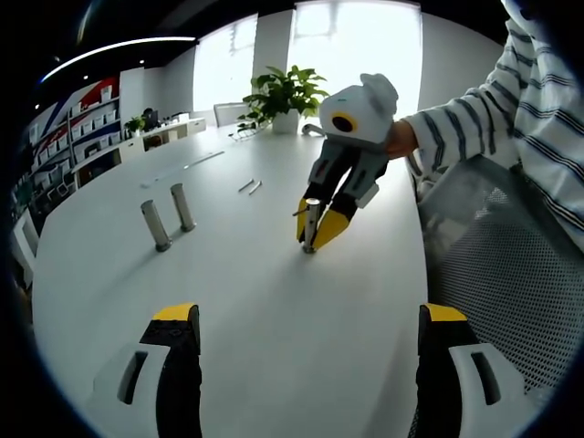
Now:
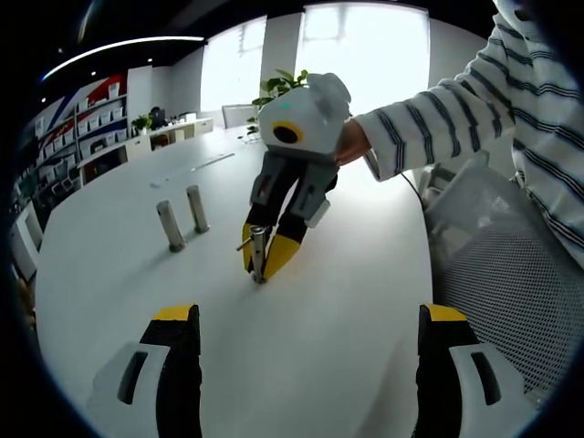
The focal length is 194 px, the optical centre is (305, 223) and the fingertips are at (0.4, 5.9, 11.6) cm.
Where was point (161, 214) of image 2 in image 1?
[146, 213]
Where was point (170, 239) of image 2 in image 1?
[156, 239]
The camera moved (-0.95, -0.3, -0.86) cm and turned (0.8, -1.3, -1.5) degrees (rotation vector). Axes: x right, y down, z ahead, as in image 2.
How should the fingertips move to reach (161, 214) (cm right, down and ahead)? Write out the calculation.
Same point in image 1: (146, 213)
Lens distortion: too large to triangulate
Depth by eye ≈ 18.0 cm
Right of the camera ≈ -16.8 cm
Down from the camera ≈ -1.1 cm
Offset = (right, down, depth) − fingertips = (-16.8, -1.1, 18.0) − (0.4, 5.9, 11.6) = (-17.2, -7.0, 6.4) cm
Between the fingers? no
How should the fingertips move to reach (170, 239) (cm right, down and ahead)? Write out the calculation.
Same point in image 1: (156, 239)
Lens distortion: too large to triangulate
Depth by eye ≈ 20.1 cm
Right of the camera ≈ -17.2 cm
Down from the camera ≈ 2.0 cm
Offset = (right, down, depth) − fingertips = (-17.2, 2.0, 20.1) − (0.4, 5.9, 11.6) = (-17.6, -3.9, 8.5) cm
Between the fingers? no
